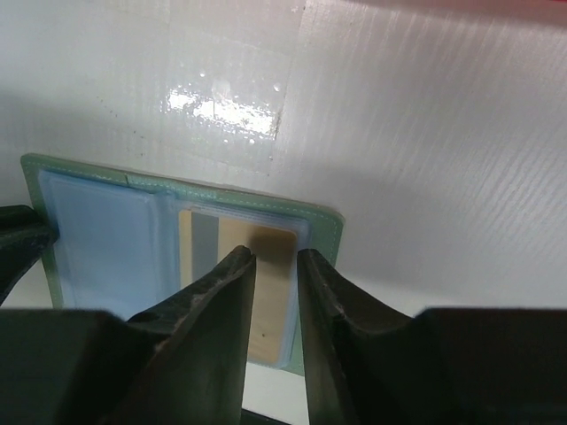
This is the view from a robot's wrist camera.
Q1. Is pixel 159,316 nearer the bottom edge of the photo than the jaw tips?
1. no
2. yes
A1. 2

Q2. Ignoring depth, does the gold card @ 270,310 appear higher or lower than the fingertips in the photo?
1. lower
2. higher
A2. 1

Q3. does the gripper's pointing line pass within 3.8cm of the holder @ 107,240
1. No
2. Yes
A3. 1

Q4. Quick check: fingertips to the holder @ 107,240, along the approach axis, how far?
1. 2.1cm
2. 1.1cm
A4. 1

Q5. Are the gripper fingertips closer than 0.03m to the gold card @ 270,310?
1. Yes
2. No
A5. 2

